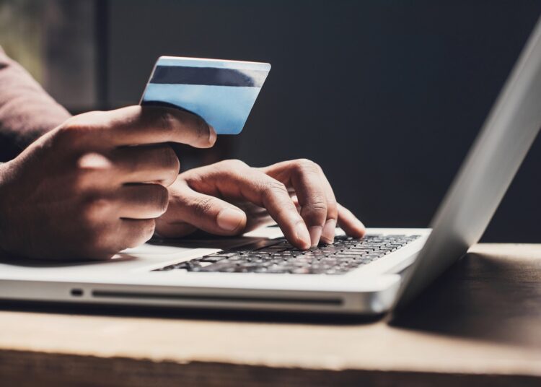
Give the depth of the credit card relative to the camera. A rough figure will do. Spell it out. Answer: Sixty-five centimetres.
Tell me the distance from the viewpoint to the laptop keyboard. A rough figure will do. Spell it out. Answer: Seventy centimetres.
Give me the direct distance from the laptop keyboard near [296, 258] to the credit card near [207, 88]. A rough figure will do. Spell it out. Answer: Fifteen centimetres.
